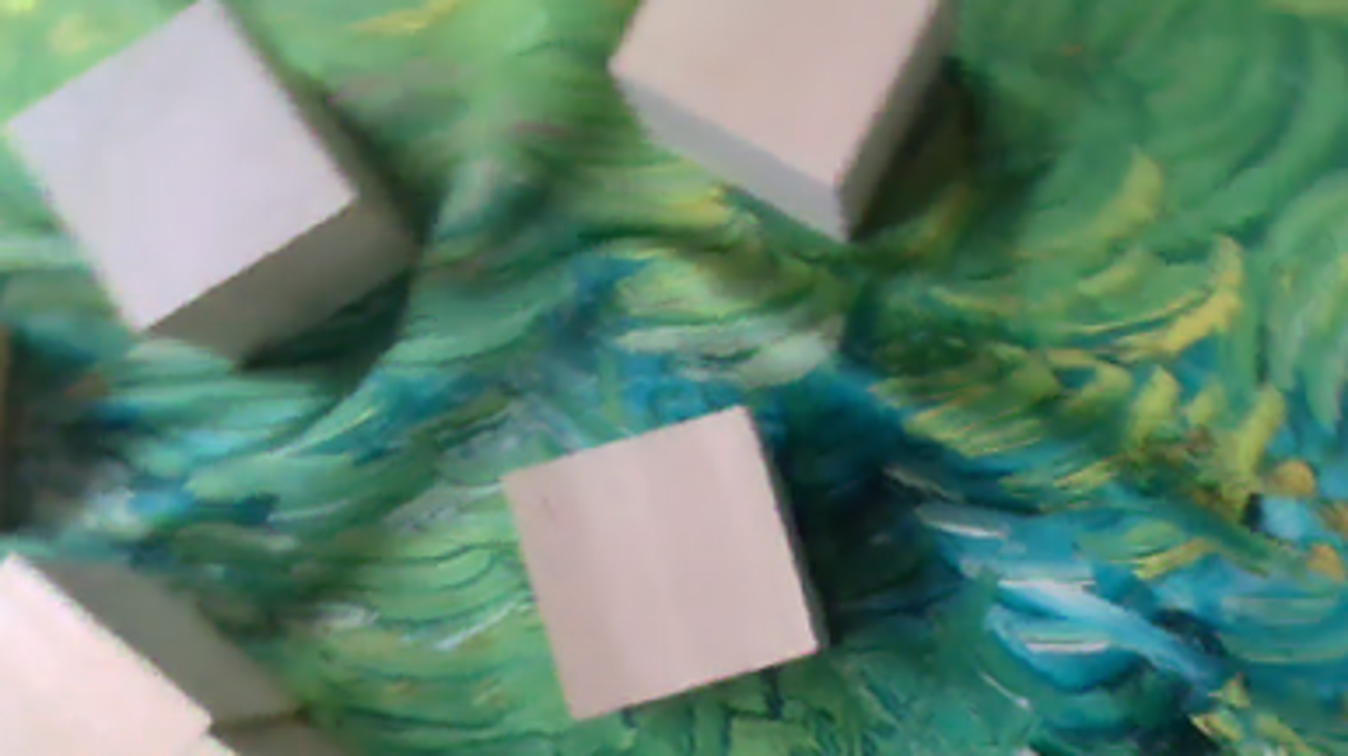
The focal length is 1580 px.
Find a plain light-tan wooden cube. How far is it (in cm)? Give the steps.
Location: (211, 190)
Endpoints: (95, 267), (326, 116)
Span in pixels = √((326 - 95)² + (267 - 116)²) = 276 px
Real span ≈ 6.2 cm
Distance = focal length · real span / span in pixels = 1580 · 6.2 / 276 = 35.5 cm
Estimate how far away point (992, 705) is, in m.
0.410
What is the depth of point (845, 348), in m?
0.411
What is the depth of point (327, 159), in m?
0.360
